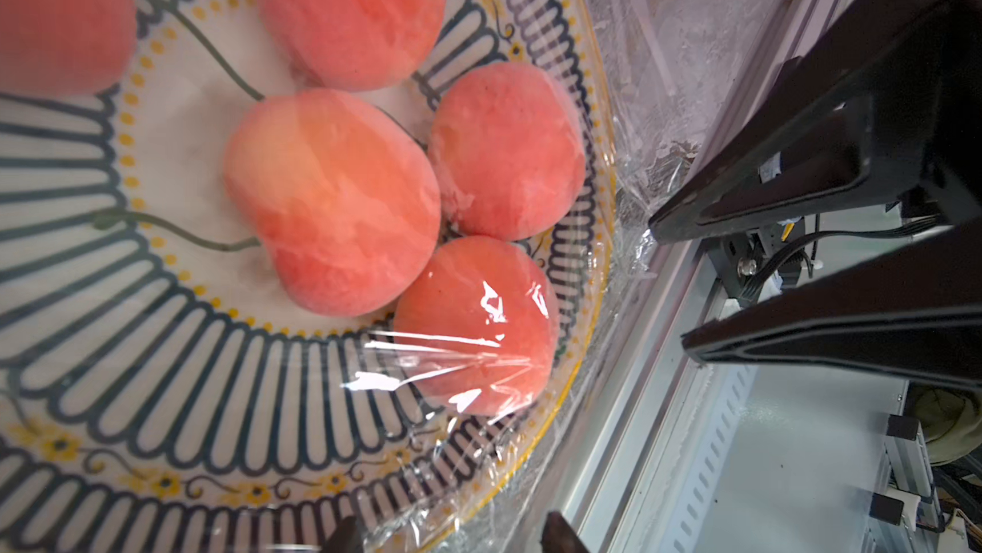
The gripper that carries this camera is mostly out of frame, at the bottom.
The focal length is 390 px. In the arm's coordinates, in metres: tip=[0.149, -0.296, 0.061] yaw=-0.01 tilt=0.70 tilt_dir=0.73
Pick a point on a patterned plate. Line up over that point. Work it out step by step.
Patterned plate: pixel (87, 345)
Where the gripper would land: (405, 486)
Offset right in the picture ≈ -0.074 m
Offset up in the picture ≈ 0.044 m
Picture right, in the arm's axes = (cos(yaw), sin(yaw)) = (cos(-0.01), sin(-0.01)) = (1.000, -0.010)
Picture up, in the arm's axes = (-sin(yaw), cos(yaw)) = (0.010, 1.000)
Move = offset right * picture right + offset up * picture up = -0.074 * (1.000, -0.010) + 0.044 * (0.010, 1.000) = (-0.074, 0.045) m
Goal = tip + move = (0.149, -0.296) + (-0.074, 0.045) = (0.075, -0.251) m
Distance to move = sqrt((-0.074)^2 + 0.045^2) = 0.087 m
Already lined up (within 0.02 m)? 0.087 >= 0.02, so no
